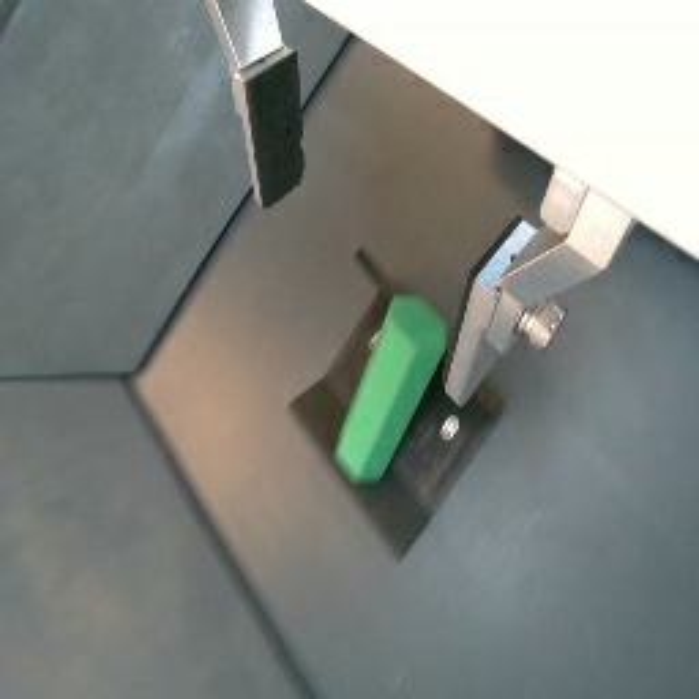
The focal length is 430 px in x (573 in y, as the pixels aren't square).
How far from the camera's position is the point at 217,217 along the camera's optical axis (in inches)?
15.95

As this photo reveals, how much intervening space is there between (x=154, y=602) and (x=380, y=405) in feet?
0.73

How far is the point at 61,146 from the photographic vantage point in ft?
1.18

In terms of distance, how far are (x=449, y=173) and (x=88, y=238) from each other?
0.32 metres

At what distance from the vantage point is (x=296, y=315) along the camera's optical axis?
38.0 centimetres

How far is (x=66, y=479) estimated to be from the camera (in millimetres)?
369

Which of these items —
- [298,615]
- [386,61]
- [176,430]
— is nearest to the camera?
[298,615]

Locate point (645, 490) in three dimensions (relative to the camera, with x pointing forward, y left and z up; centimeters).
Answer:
(28.0, -20.2, -7.0)

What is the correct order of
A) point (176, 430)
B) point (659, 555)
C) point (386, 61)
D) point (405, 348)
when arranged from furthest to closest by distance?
point (176, 430), point (386, 61), point (659, 555), point (405, 348)

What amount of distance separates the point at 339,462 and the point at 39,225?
12.12 inches

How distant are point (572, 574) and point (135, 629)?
1.053 feet

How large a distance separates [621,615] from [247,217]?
1.247ft

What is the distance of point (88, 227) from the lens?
382mm

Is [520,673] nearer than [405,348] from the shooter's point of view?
No

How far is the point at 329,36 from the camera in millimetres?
387

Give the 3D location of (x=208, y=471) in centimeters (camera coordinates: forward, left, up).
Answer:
(39.1, 12.2, -8.4)

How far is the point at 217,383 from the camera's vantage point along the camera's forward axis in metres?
0.40

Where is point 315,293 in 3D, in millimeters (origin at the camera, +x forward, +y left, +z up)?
(377, 23, 37)

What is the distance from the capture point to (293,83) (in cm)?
14.5

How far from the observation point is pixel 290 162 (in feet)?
0.53

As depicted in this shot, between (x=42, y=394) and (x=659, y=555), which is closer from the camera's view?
(x=659, y=555)

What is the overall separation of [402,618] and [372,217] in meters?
0.24

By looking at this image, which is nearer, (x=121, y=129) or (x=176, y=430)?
(x=121, y=129)
